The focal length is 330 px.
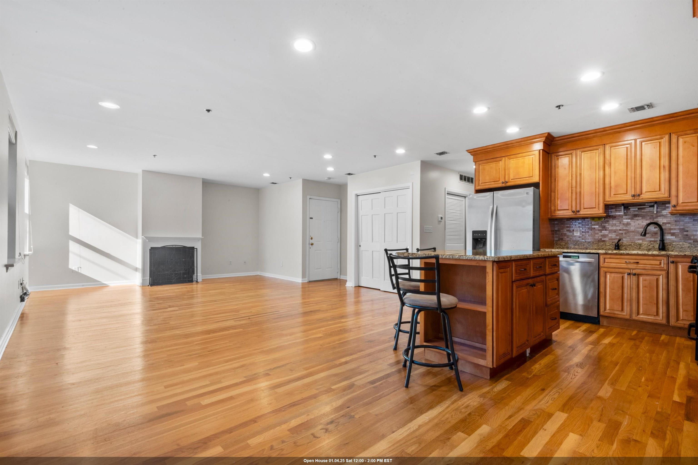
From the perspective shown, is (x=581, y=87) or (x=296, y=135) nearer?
(x=581, y=87)

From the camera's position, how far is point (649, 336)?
3633 mm

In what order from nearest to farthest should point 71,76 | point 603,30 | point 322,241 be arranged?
1. point 603,30
2. point 71,76
3. point 322,241

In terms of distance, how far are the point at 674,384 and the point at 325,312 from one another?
3.54 meters

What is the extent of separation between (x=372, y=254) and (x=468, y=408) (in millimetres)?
4989

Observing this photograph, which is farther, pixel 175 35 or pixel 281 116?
pixel 281 116

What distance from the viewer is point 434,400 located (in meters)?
2.12

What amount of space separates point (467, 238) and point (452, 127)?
6.29 ft

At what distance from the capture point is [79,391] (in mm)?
2264

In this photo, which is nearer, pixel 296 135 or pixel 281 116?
pixel 281 116

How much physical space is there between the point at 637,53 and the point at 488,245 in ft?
9.46

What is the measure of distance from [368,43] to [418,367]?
259cm

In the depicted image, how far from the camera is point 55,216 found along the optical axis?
6.49 meters

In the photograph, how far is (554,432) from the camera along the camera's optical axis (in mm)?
1791

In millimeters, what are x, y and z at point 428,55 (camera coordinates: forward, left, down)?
(2590, -630, -1410)

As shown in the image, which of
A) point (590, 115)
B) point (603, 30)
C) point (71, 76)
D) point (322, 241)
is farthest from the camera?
point (322, 241)

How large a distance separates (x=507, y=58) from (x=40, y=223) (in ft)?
27.2

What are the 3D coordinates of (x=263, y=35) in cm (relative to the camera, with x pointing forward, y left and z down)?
(233, 61, -141)

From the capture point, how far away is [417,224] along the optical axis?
6.02 metres

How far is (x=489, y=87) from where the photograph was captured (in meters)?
3.14

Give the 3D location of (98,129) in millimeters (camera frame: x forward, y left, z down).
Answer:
(4402, 3382, -1392)

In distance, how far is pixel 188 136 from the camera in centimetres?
470

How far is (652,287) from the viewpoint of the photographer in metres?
3.74
